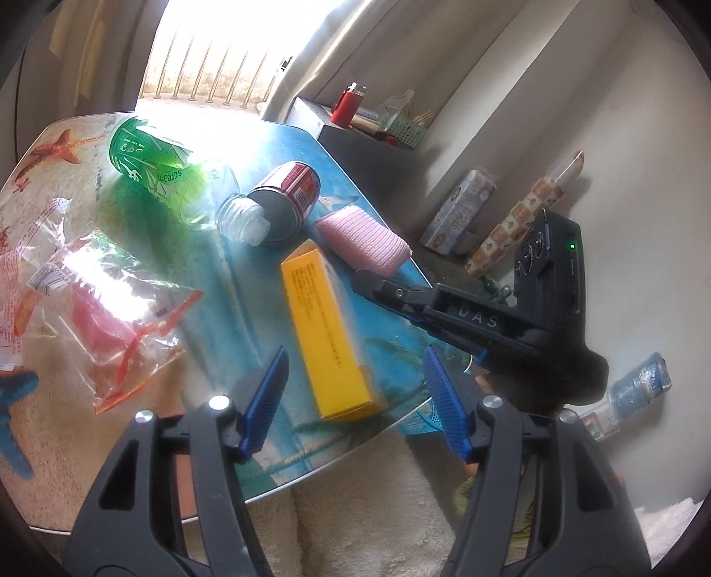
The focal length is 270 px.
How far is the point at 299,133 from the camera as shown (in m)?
0.519

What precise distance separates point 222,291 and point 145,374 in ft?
0.320

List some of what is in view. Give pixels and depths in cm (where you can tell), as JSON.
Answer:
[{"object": "water bottle", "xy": [640, 386]}, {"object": "green bottle", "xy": [155, 164], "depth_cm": 18.5}, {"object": "round table", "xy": [249, 275], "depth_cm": 23.7}, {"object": "pink sponge", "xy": [365, 244], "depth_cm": 30.5}, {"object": "red can", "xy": [289, 195], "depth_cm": 23.4}, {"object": "red flask", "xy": [347, 104], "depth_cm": 89.4}]

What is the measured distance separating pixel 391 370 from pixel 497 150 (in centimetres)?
150.4

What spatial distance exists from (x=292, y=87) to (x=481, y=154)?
1.019 metres

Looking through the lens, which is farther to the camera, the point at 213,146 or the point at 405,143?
the point at 405,143

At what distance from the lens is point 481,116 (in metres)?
1.070

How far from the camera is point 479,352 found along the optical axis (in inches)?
5.45

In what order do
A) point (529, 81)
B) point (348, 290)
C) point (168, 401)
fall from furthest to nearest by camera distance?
point (529, 81) > point (348, 290) > point (168, 401)

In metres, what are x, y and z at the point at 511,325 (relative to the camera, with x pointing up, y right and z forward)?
(-0.022, 0.079, 0.125)

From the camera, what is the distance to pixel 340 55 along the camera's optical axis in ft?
2.934

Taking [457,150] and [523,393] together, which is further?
[457,150]

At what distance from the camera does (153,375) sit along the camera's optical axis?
0.460 feet

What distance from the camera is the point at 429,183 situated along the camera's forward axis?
1.374 meters

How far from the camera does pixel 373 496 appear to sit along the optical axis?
0.176 metres

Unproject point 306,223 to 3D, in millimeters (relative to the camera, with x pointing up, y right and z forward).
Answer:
(73, -63, 326)

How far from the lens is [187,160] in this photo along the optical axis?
0.624 feet

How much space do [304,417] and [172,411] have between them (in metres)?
0.095
